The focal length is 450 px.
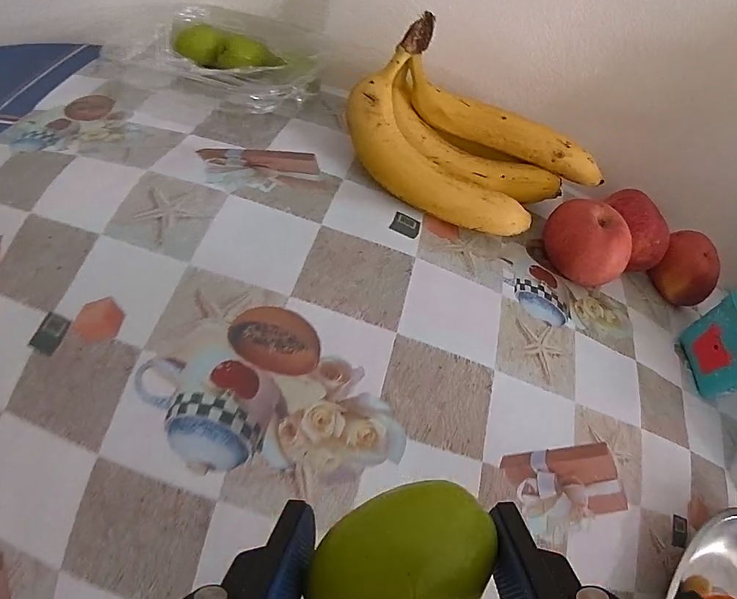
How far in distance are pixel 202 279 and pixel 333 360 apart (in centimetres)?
9.2

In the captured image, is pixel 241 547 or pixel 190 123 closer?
pixel 241 547

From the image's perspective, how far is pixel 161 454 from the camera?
19.5 centimetres

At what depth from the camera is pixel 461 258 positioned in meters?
0.317

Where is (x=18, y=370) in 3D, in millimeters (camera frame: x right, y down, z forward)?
(-195, 27, 194)

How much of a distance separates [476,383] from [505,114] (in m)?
0.221

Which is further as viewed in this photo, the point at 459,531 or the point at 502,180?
the point at 502,180

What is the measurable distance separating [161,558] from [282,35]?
16.82 inches

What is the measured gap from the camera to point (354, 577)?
2.99 inches

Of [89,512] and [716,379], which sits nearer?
[89,512]

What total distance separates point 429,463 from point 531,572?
0.540ft

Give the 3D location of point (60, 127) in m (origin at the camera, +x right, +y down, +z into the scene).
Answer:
(-0.261, -0.163, 0.303)

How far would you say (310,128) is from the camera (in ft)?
1.209

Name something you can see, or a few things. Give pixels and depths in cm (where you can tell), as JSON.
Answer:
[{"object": "green apple", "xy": [401, 570], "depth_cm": 7.5}, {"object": "clear container", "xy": [233, 56]}]

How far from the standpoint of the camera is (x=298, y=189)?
315 millimetres

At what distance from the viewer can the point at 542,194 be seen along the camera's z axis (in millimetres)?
355

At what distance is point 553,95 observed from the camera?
0.374 m

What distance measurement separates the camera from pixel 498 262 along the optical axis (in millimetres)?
330
